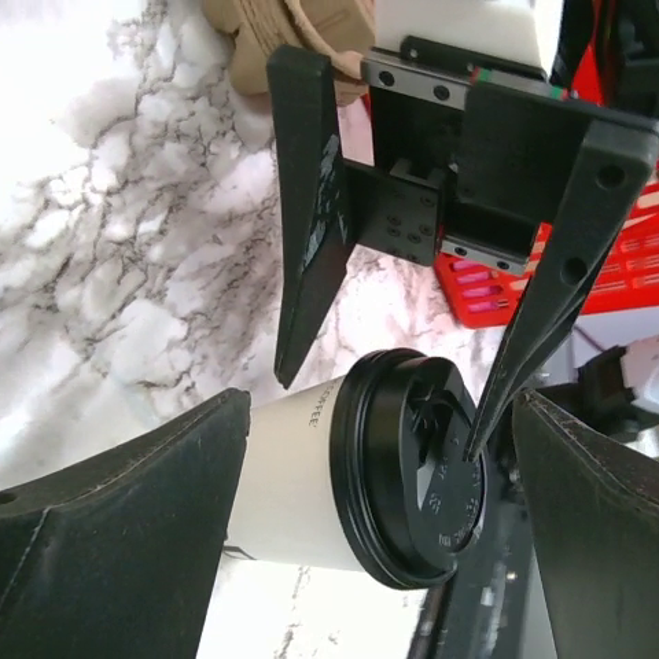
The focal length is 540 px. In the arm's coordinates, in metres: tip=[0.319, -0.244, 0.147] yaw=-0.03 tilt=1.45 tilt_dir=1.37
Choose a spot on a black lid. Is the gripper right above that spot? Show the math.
Black lid: pixel (408, 494)
Spot straight below the gripper: (118, 471)
Offset right in the image ≈ 0.032 m
Offset up in the image ≈ -0.018 m
Image right, in the arm's axes = (cos(yaw), sin(yaw)) = (cos(-0.03), sin(-0.03)) = (1.000, -0.030)
Image up, in the arm's axes = (-sin(yaw), cos(yaw)) = (0.030, 1.000)
Move = offset right * image right + offset up * image up = 0.032 * (1.000, -0.030) + (-0.018) * (0.030, 1.000) = (0.031, -0.019) m
New position = tip + move = (0.319, -0.244) + (0.031, -0.019) = (0.350, -0.263) m
Length of the move = sqrt(0.031^2 + (-0.019)^2) = 0.036 m
Lined up (within 0.02 m)? 0.036 >= 0.02, so no
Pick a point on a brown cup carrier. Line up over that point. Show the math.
Brown cup carrier: pixel (335, 28)
Spot straight below the gripper: (118, 471)
Offset right in the image ≈ 0.037 m
Offset up in the image ≈ 0.290 m
Image right, in the arm's axes = (cos(yaw), sin(yaw)) = (cos(-0.03), sin(-0.03)) = (1.000, -0.030)
Image up, in the arm's axes = (-sin(yaw), cos(yaw)) = (0.030, 1.000)
Move = offset right * image right + offset up * image up = 0.037 * (1.000, -0.030) + 0.290 * (0.030, 1.000) = (0.046, 0.289) m
New position = tip + move = (0.319, -0.244) + (0.046, 0.289) = (0.365, 0.045) m
Length of the move = sqrt(0.046^2 + 0.289^2) = 0.293 m
Lined up before moving (within 0.02 m)? 0.293 >= 0.02, so no
